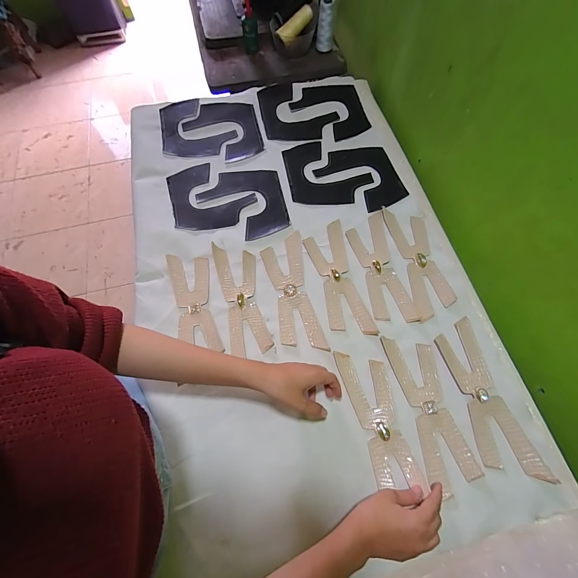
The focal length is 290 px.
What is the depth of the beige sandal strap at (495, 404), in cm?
44.9
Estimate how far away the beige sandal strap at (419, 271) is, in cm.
55.5
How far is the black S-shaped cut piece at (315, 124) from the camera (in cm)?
72.7
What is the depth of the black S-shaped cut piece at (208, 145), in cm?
71.4
